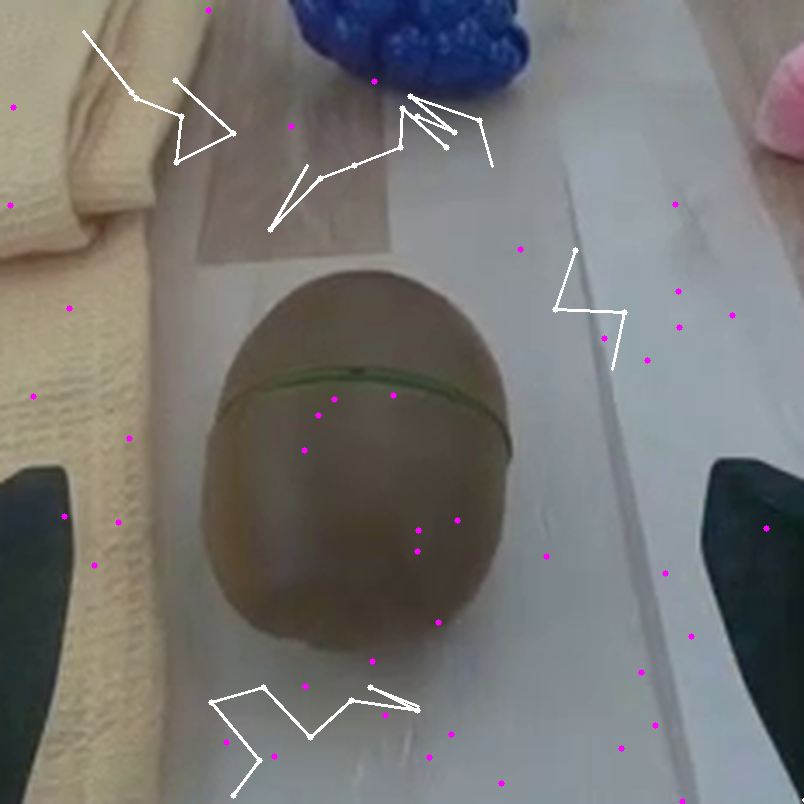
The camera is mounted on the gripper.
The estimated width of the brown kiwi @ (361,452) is 5.0cm.
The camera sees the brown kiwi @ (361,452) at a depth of 17.3cm.
